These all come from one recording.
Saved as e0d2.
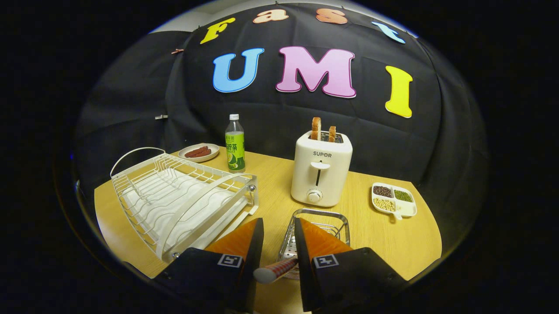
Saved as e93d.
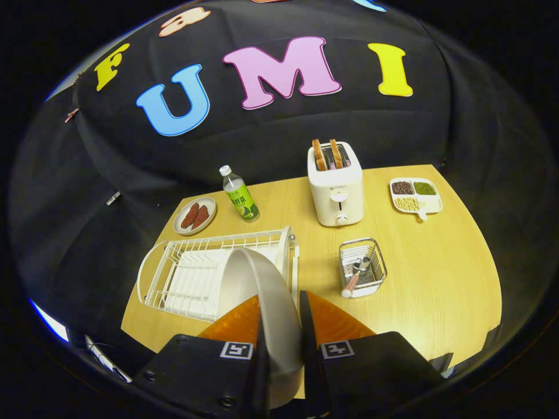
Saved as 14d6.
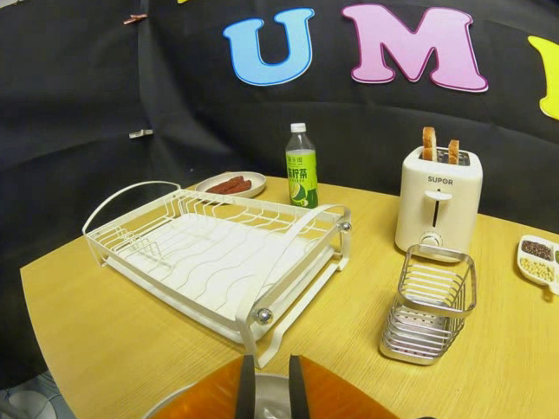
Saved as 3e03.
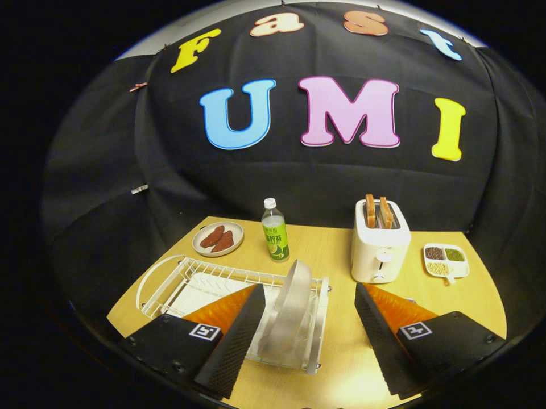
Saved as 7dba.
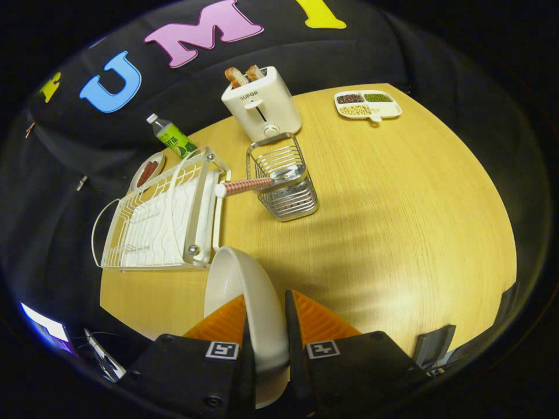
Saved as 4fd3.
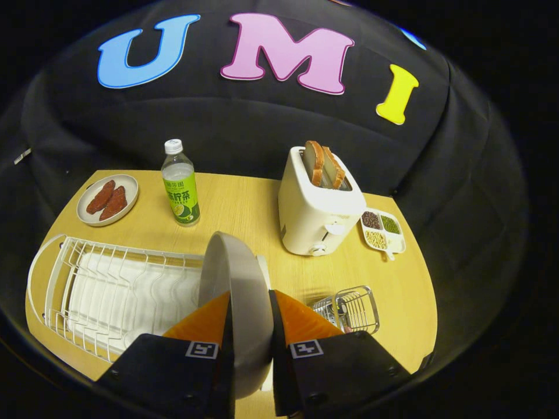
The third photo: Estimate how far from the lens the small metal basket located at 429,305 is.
19 cm
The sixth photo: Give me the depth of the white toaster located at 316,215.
29 cm
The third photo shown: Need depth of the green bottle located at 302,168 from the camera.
53 cm
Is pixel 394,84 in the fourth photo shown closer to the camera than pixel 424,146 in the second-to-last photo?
no
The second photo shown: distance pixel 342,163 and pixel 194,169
61 cm
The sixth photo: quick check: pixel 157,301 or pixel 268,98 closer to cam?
pixel 157,301
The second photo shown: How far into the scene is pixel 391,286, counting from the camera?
30 cm
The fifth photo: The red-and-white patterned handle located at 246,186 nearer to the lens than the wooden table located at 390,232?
yes
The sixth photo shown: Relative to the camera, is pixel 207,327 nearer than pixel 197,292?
yes
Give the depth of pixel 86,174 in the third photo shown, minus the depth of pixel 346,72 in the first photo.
43 cm
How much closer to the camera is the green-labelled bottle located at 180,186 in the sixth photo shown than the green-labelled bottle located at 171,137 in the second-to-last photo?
12 cm
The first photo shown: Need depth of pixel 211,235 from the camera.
19 cm
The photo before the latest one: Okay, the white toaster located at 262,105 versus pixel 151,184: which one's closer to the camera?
the white toaster located at 262,105
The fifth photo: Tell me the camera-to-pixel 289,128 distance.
36 cm
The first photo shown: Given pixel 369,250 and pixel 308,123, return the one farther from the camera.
pixel 308,123
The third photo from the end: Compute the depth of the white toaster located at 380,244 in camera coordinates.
31 cm
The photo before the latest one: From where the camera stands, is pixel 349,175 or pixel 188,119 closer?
pixel 349,175
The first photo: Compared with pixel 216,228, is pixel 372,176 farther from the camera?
yes
